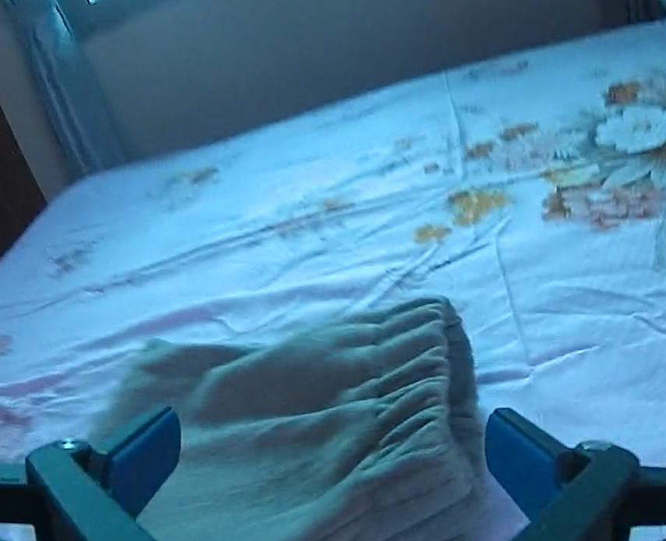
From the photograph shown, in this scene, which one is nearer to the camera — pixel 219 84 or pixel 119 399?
pixel 119 399

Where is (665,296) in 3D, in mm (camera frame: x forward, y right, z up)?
(375, 243, -18)

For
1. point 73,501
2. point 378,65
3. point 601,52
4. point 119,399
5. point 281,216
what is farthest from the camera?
point 378,65

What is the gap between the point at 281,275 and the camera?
1.984ft

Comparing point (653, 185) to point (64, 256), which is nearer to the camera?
point (653, 185)

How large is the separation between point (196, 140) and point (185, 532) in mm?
1559

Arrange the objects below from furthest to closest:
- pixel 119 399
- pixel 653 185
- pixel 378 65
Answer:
1. pixel 378 65
2. pixel 653 185
3. pixel 119 399

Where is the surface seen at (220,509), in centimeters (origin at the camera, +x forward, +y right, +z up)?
(31.7, -6.6, -14.0)

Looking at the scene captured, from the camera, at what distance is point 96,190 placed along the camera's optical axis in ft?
4.140

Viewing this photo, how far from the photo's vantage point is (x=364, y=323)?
1.203 feet

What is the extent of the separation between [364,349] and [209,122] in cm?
149.2

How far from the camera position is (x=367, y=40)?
1535mm

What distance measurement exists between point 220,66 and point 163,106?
22.6 centimetres

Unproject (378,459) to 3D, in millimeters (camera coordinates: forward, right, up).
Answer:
(275, 22, -93)

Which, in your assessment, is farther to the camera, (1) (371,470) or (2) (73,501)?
(1) (371,470)

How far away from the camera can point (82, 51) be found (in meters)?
1.618

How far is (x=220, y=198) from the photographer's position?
0.920 m

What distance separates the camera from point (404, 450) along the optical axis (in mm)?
258

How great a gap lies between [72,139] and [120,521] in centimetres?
175.4

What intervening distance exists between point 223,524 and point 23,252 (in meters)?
0.961

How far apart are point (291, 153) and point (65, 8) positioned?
1161 millimetres

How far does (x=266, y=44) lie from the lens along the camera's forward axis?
61.87 inches

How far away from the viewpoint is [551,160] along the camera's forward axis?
24.68 inches
